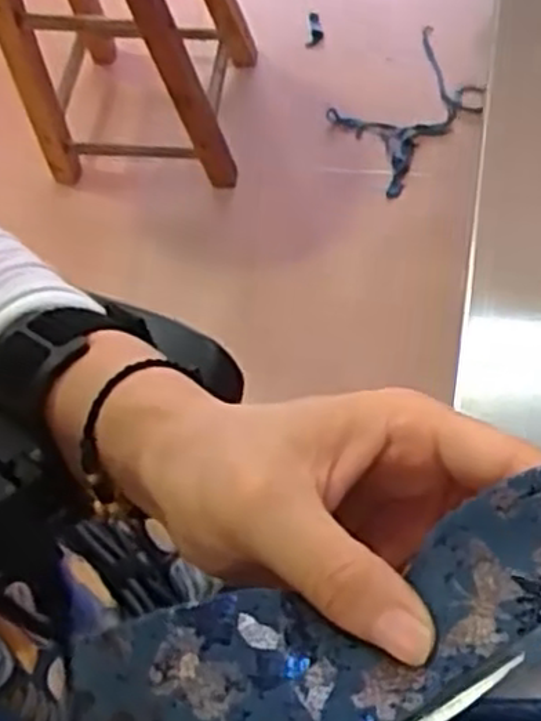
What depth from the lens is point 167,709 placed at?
215mm

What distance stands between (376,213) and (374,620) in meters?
1.26

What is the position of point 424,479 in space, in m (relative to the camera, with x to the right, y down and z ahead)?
(0.043, 0.033, 0.244)

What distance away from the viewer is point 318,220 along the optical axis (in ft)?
4.85

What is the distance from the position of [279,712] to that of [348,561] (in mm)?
38

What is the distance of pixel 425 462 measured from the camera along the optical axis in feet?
0.79

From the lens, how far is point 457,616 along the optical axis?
0.21 meters

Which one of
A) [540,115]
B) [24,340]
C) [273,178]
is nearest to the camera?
[24,340]

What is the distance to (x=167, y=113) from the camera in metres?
1.64

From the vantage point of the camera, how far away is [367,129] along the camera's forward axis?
4.759 feet

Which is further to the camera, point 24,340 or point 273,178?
point 273,178

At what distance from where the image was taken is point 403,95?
146.6 cm

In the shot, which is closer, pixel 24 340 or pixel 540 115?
pixel 24 340

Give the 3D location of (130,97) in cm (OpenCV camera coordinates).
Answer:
(-23.3, -45.9, 164.2)

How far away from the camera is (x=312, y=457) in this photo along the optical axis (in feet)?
0.79

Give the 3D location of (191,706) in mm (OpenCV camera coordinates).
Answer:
(-17, 80, 211)

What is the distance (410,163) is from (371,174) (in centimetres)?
6.5

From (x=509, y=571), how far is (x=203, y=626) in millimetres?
73

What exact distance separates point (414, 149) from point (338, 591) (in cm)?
127.2

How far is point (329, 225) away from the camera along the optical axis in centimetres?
147.1

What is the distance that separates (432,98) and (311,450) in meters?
1.32

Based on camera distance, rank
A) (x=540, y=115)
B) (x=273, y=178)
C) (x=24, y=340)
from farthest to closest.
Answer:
(x=273, y=178), (x=540, y=115), (x=24, y=340)
